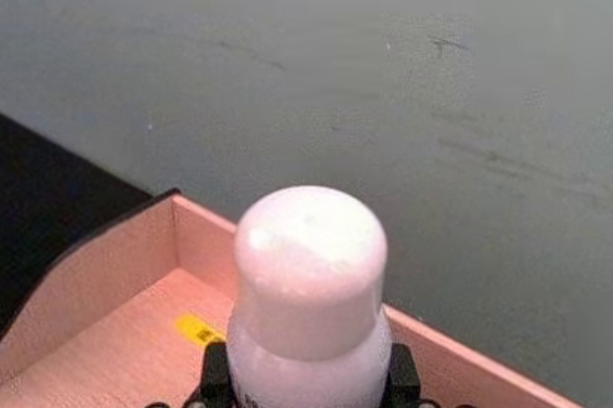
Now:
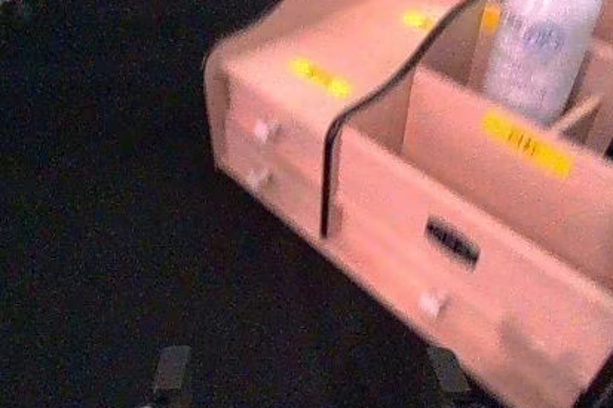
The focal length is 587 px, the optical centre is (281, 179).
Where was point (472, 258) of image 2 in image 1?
out of view
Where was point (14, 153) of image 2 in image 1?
out of view
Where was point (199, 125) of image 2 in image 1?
out of view
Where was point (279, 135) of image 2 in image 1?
out of view
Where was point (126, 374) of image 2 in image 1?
out of view
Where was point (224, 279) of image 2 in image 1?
out of view
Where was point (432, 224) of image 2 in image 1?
out of view
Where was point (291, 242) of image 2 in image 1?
out of view
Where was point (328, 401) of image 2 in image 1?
out of view
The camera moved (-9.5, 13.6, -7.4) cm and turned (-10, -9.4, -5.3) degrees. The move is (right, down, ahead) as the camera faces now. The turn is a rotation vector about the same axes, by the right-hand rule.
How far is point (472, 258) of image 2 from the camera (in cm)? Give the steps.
Match in image 1: out of view, so can't triangulate
Depth by eye ≈ 27.3 cm
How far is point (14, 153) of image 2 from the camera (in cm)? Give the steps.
Match in image 1: out of view, so can't triangulate
Depth by eye ≈ 44.1 cm
